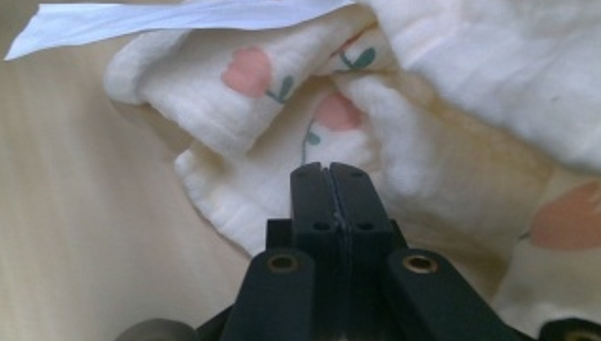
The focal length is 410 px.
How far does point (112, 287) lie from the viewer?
11.9cm

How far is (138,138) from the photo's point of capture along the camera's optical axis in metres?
0.144

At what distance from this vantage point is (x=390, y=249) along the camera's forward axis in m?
0.076

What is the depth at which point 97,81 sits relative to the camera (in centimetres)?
16.3

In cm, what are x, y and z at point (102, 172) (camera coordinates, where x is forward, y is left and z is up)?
(14.0, 6.9, -0.1)

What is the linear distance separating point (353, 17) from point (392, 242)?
78 mm

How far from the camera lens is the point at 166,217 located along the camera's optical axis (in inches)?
4.97

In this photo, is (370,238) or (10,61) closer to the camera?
(370,238)

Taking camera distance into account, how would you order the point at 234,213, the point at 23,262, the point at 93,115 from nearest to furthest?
the point at 234,213
the point at 23,262
the point at 93,115

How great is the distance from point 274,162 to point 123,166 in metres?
0.061

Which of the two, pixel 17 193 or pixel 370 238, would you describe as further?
pixel 17 193

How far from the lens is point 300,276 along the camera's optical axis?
0.221ft

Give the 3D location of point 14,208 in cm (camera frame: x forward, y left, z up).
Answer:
(14.1, 10.2, -1.3)

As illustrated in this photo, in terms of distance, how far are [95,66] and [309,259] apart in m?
0.143

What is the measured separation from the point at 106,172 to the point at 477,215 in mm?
118

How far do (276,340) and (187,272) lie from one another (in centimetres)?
6.9

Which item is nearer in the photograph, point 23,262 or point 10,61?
point 23,262

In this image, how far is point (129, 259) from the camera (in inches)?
4.81

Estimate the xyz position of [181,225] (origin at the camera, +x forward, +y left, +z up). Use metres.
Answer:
(0.124, 0.036, -0.017)

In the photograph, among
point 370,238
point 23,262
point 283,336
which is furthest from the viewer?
point 23,262

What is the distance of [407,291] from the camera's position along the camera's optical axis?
0.064m

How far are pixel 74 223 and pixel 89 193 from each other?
0.036ft

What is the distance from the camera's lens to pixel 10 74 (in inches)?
7.03
